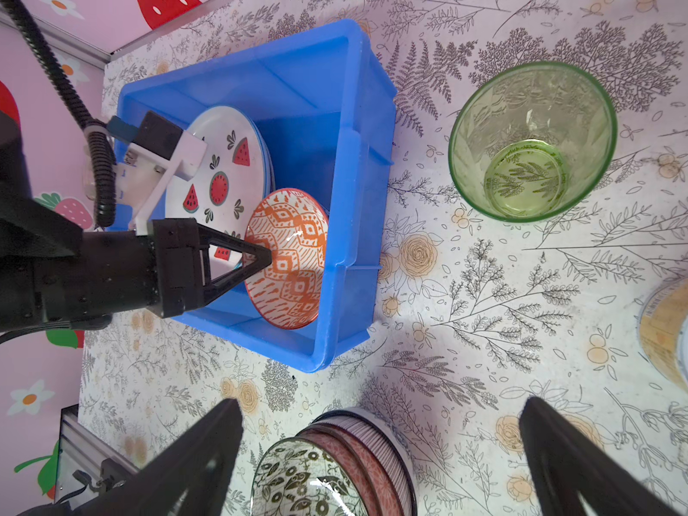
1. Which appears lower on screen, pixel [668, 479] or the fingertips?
In the photo, pixel [668, 479] appears lower than the fingertips.
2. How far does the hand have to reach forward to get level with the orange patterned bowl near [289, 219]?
In the pointing direction, the distance still to close between the jaws and the orange patterned bowl near [289, 219] is 20.7 cm.
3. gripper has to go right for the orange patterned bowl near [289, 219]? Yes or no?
no
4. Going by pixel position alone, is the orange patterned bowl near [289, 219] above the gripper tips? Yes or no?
Yes.
